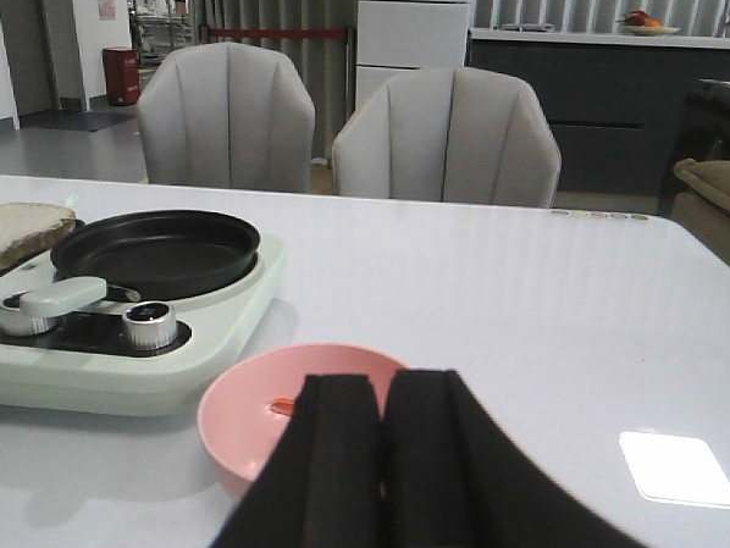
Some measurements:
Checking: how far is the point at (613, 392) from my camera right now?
around 18.4 inches
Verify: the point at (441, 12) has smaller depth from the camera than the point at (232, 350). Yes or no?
no
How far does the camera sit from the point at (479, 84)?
around 50.8 inches
